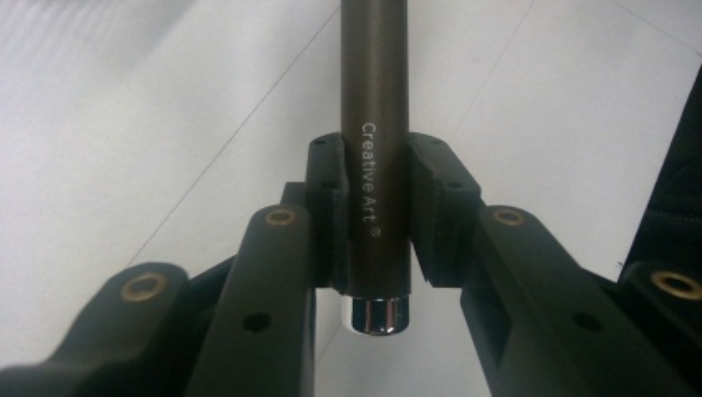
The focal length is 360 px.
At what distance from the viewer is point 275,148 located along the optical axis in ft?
0.587

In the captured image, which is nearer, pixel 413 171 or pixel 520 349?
pixel 520 349

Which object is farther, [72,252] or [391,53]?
[72,252]

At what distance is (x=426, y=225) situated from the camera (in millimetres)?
88

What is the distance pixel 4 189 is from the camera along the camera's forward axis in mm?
160

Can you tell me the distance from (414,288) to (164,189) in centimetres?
12.7

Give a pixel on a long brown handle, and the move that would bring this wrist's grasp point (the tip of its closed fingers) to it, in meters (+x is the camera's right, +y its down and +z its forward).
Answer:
(376, 124), offset (0.002, -0.014, -0.017)

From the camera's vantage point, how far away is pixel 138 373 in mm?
48

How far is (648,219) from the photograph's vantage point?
7.52 inches

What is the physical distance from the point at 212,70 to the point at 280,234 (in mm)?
145

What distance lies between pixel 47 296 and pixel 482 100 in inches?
9.00

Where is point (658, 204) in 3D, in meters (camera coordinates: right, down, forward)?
(0.167, 0.003, 0.194)

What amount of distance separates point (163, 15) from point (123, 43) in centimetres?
2.5

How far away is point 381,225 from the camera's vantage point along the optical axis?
96 millimetres

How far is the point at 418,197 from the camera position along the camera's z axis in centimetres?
9.4

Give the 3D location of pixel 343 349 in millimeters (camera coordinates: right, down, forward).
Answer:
(-3, 67, 159)

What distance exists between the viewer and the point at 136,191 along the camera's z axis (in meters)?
0.166

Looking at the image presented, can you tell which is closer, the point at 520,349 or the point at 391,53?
the point at 520,349
